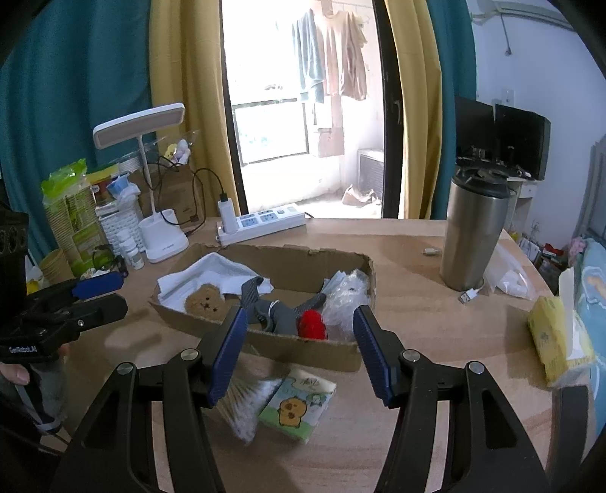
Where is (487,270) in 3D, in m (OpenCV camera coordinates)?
(0.274, 0.033, 0.259)

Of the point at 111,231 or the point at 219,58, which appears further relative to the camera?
the point at 219,58

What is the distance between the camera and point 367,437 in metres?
0.15

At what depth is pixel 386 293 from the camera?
1.008 ft

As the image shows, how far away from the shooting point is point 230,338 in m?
0.09

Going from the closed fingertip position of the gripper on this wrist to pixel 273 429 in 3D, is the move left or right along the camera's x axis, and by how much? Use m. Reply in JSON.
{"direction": "left", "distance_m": 0.026}

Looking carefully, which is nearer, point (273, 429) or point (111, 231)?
point (273, 429)

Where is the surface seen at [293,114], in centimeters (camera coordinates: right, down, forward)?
(-5.9, -134.1, 208.4)

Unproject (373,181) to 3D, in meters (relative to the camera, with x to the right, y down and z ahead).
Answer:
(0.792, -0.715, 2.357)

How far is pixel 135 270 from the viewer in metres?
0.41

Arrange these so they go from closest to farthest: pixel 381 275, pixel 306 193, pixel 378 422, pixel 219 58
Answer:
pixel 378 422, pixel 381 275, pixel 219 58, pixel 306 193

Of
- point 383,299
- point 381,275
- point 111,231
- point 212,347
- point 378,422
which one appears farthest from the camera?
point 111,231

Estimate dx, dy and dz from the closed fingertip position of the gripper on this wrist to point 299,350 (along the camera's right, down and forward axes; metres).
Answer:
(-0.001, 0.058, 0.073)

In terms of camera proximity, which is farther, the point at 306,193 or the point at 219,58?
the point at 306,193

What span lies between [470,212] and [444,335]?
152mm

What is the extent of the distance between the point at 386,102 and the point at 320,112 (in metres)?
1.37

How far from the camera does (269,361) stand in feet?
0.78

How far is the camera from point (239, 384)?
18.9 centimetres

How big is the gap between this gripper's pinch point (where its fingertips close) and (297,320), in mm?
124

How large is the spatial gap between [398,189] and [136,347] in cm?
133.9

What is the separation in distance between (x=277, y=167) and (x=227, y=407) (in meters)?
2.35

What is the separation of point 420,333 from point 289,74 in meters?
2.07

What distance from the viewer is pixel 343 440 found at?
15.4 centimetres

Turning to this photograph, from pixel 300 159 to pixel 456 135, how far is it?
162.2 cm

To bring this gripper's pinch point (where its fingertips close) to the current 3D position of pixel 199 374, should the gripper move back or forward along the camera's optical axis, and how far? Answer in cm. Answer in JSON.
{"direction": "back", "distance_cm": 6.0}

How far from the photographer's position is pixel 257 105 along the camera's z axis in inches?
76.17

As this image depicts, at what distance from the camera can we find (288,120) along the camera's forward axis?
2.10 metres
